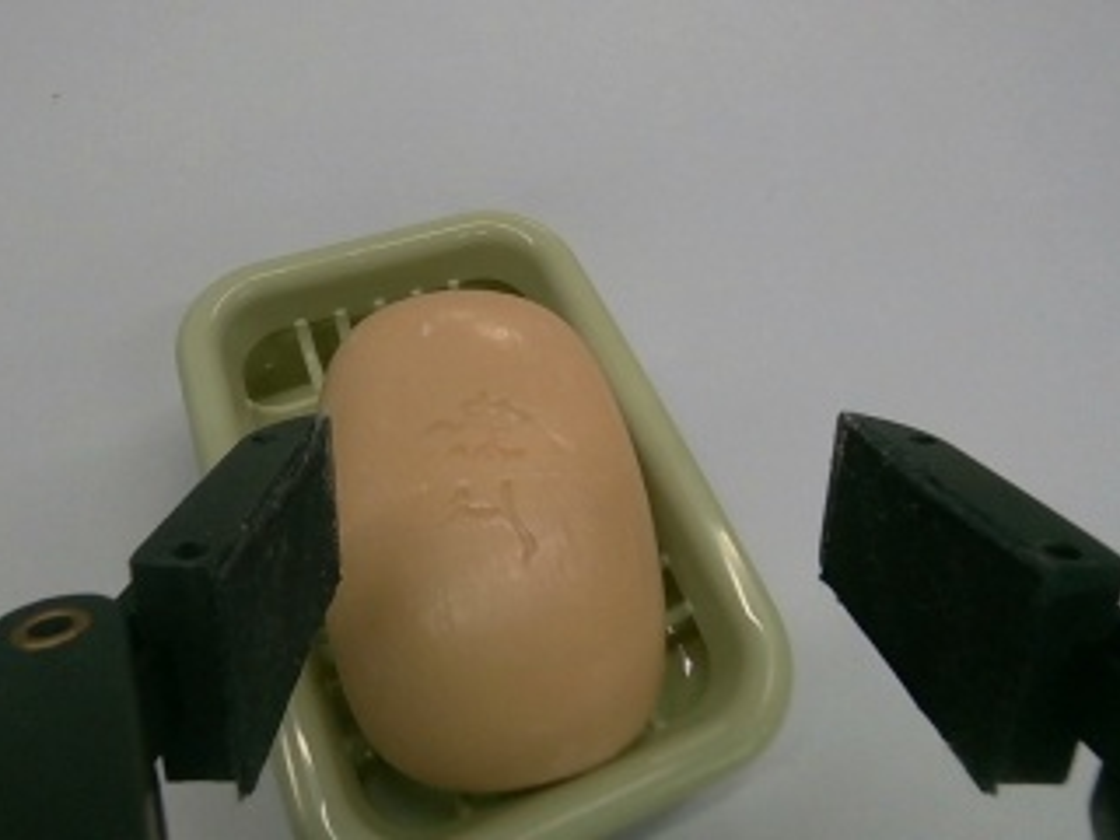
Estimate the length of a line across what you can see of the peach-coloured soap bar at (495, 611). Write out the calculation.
Actual size: about 7.7 cm
Edges: (490, 294), (498, 788)
Apparent size = sqrt((498 - 490)^2 + (788 - 294)^2) = 494 px
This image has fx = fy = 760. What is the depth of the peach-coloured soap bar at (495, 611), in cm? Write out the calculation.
Distance from the camera = focal length * actual size / apparent size = 760 * 7.7 / 494 = 11.8 cm
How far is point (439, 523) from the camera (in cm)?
11.2
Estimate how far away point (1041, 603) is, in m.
0.065
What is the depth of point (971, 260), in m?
0.216
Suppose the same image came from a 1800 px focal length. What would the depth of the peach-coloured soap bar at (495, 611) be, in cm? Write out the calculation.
Distance from the camera = focal length * actual size / apparent size = 1800 * 7.7 / 494 = 28.1 cm
